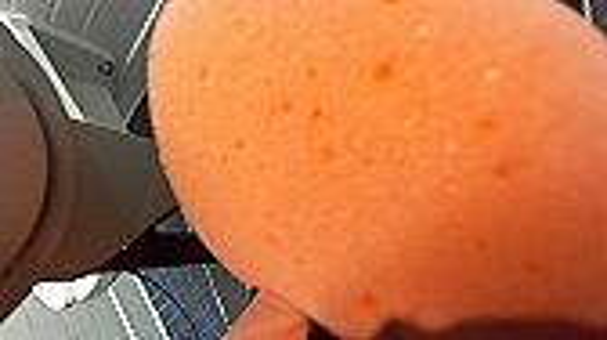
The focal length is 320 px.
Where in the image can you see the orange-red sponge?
[388,153]

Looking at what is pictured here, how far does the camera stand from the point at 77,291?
0.648 meters
